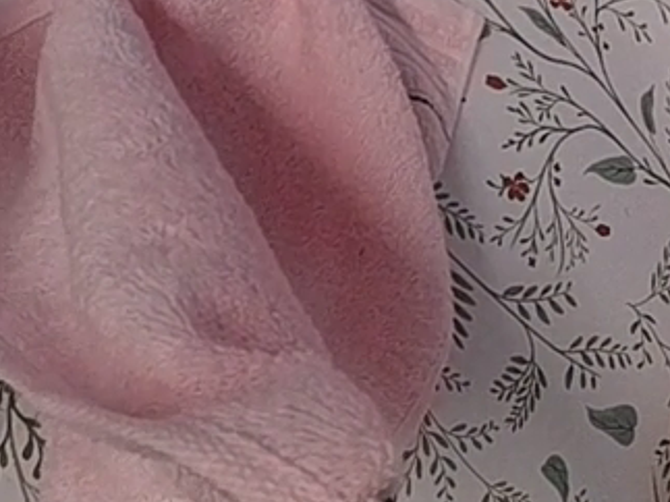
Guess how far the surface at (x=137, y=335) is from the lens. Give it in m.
~0.151 m
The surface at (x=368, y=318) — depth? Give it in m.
~0.240 m
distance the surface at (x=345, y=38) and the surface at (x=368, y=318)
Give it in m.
~0.098 m
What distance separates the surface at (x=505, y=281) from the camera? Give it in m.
~0.287 m
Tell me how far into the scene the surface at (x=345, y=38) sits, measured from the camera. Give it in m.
~0.242 m
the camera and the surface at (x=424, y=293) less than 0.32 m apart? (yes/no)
yes
